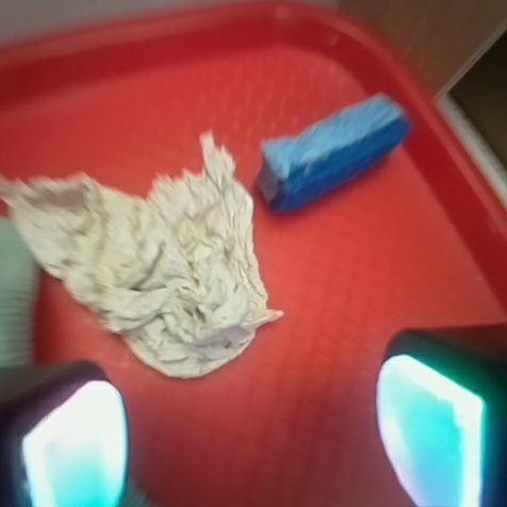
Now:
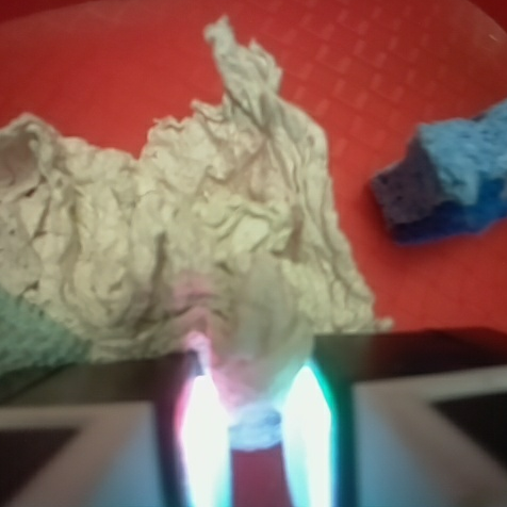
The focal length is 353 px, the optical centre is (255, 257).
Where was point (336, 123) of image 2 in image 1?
[256, 139]
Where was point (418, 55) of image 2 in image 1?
[304, 95]
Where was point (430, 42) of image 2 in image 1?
[312, 85]
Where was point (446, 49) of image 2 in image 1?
[322, 88]
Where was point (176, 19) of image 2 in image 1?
[161, 91]
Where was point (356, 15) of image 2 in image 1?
[265, 76]
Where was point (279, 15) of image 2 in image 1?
[219, 82]
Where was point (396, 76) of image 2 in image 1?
[291, 109]
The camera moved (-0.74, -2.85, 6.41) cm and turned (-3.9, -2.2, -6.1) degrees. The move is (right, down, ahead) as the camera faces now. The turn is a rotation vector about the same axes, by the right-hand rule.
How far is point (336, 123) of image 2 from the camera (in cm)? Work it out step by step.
Same point in image 1: (256, 139)
Lens distortion: small
Corrected for the turn = (256, 139) rotated by (3.9, 2.2, 6.1) degrees = (284, 113)
Shift in x = 284 - 336 = -52 px
Pixels from centre = 284 - 255 = 29 px
Depth = (focal length * move right - pixels from centre * move ahead) / shift = (353 * (-0.74) - 29 * 6.41) / (-52) = (-261.22 - 185.89) / (-52) = -447.11 / (-52) = 8.6 cm
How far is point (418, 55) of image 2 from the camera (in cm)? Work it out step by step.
Same point in image 1: (304, 95)
Lens distortion: too large to triangulate
Depth by eye: about 9.4 cm
